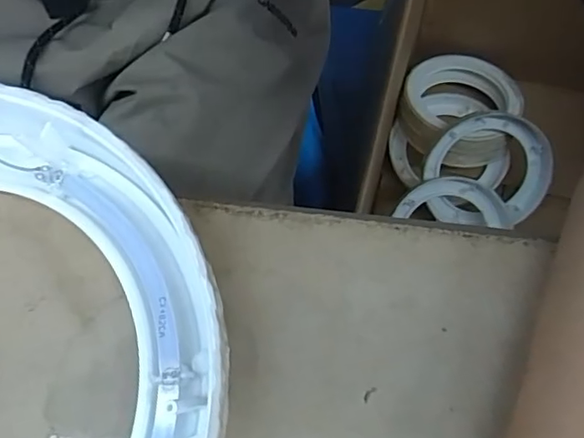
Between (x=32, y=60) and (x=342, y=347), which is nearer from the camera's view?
(x=342, y=347)

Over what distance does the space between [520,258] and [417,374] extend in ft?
0.192

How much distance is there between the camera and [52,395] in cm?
20.5

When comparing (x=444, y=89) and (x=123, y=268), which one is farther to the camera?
(x=444, y=89)

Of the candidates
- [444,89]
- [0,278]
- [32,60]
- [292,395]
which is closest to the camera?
[292,395]

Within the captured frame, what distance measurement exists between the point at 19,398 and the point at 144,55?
214 millimetres

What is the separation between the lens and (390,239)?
20.9 cm

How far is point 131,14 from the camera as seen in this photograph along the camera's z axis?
0.341 metres

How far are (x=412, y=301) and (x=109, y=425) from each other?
116 mm

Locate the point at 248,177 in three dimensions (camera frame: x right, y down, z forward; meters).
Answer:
(-0.026, -0.025, 0.329)

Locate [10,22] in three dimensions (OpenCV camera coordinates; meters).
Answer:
(-0.180, -0.127, 0.358)

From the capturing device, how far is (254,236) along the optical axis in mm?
214

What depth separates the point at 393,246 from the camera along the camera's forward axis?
0.683 ft

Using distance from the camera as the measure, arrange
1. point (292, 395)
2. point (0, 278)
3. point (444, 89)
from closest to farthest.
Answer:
point (292, 395)
point (0, 278)
point (444, 89)

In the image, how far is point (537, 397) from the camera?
0.546 feet

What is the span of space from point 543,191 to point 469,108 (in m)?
0.216

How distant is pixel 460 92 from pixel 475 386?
3.016 ft

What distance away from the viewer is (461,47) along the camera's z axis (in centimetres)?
100.6

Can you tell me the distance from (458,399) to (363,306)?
4.6cm

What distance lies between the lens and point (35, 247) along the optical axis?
21.9cm

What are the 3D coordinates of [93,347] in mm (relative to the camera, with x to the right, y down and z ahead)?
(-72, 47, 207)

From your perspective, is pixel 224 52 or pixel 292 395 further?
pixel 224 52

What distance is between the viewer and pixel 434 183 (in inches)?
34.71
